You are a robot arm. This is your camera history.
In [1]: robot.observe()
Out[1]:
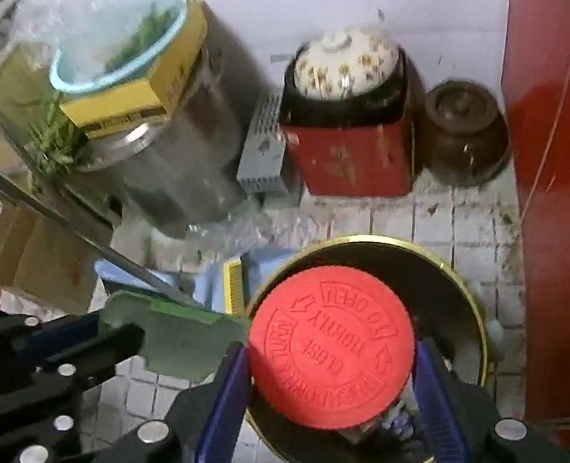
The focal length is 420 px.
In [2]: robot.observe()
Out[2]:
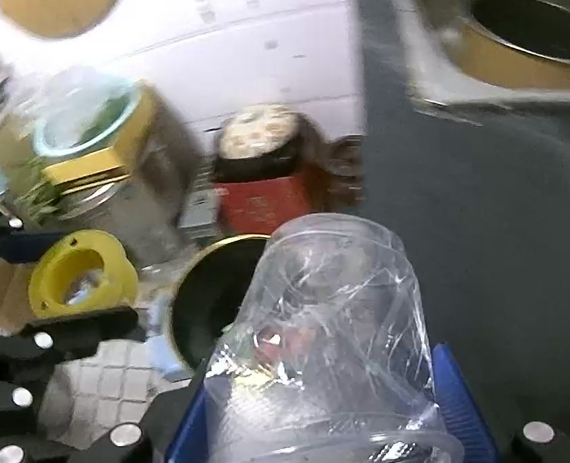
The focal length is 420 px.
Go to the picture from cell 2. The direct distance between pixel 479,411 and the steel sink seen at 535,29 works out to 661 millimeters.
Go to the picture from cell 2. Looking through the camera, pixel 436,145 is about 327 millimeters away.
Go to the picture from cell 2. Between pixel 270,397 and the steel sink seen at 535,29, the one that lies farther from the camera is the steel sink seen at 535,29.
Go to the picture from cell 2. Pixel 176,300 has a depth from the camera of 650 millimeters.
